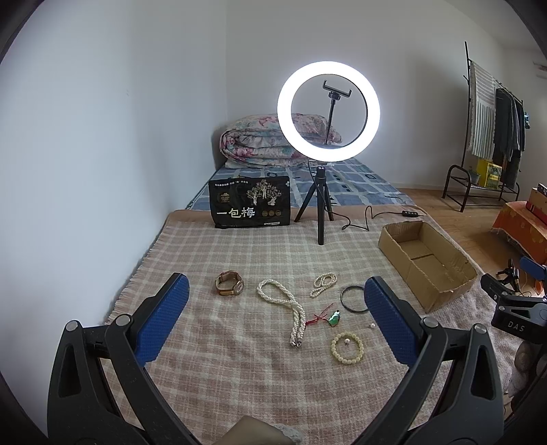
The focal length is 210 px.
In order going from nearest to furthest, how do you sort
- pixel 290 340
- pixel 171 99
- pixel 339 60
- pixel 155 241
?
pixel 290 340, pixel 155 241, pixel 171 99, pixel 339 60

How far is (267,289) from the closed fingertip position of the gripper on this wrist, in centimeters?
31.0

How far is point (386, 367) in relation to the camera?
237 millimetres

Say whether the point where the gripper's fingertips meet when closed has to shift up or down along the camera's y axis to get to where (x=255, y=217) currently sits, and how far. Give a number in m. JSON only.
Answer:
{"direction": "up", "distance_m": 0.032}

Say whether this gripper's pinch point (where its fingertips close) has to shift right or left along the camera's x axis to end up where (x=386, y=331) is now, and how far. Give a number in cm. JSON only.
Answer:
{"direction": "right", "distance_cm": 5.2}

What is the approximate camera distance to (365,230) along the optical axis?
60.7 centimetres

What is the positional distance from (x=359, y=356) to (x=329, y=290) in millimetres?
162

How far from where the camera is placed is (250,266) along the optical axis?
47.8 centimetres

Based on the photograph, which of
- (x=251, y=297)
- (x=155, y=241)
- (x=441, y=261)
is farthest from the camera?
(x=155, y=241)

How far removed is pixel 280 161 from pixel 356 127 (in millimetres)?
866

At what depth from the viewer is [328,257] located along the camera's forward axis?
50.1 cm

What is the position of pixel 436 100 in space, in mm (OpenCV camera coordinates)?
(1614, -1150, 1393)

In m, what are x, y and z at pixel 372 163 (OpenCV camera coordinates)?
(0.909, -0.489, 1.770)

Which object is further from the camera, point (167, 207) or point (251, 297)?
point (167, 207)

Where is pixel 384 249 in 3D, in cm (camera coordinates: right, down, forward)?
(28.5, 8.6, 49.0)

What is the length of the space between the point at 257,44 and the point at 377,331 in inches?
74.03

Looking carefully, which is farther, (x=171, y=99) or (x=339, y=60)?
(x=339, y=60)

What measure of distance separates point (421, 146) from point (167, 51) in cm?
218.0

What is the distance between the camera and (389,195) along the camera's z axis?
34.98 inches

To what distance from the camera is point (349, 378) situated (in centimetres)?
23.4

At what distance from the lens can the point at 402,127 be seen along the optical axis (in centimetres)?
157.7

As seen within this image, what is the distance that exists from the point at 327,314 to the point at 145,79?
2.492ft

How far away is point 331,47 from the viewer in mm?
1274

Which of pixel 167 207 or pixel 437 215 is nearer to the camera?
pixel 167 207

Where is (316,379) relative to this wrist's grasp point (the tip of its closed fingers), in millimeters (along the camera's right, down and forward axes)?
(62, 210, 111)

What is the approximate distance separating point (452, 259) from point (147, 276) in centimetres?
76.8

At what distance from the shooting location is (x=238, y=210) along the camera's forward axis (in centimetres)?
61.1
